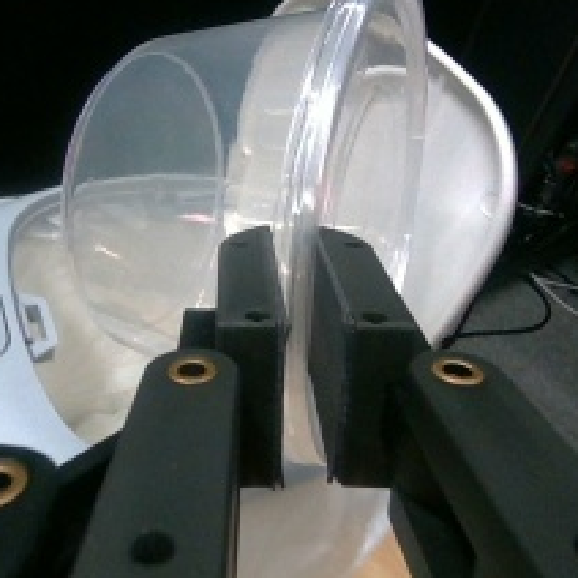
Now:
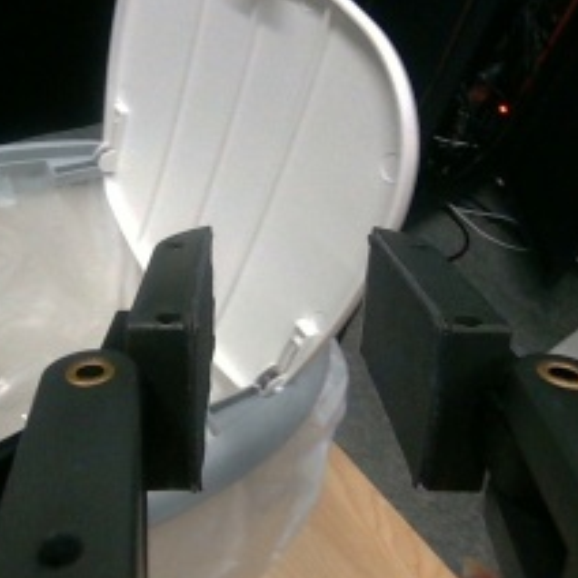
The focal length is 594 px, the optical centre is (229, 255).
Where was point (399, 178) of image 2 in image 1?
[496, 215]
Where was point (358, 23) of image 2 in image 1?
[469, 88]
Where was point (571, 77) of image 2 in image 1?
out of view
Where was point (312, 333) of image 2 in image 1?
hidden
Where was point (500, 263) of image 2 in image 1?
out of view
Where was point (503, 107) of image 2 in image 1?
out of view
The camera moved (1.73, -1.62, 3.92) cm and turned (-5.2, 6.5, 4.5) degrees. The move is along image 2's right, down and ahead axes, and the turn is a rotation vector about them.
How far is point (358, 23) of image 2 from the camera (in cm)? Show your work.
In image 1: (469, 88)
Lens distortion: small
Corrected for the turn = (469, 88) rotated by (5.2, -6.5, -4.5) degrees = (384, 20)
Shift in x = 384 - 358 = 26 px
Pixels from centre = 384 - 229 = 155 px
Depth = (focal length × move right - pixels from centre × move ahead) / shift = (594 × 1.73 - 155 × 3.92) / 26 = (1027.62 - 607.6) / 26 = 420.02 / 26 = 16.2 cm
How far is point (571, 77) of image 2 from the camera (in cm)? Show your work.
In image 1: out of view, so can't triangulate
Depth ≈ 156.4 cm
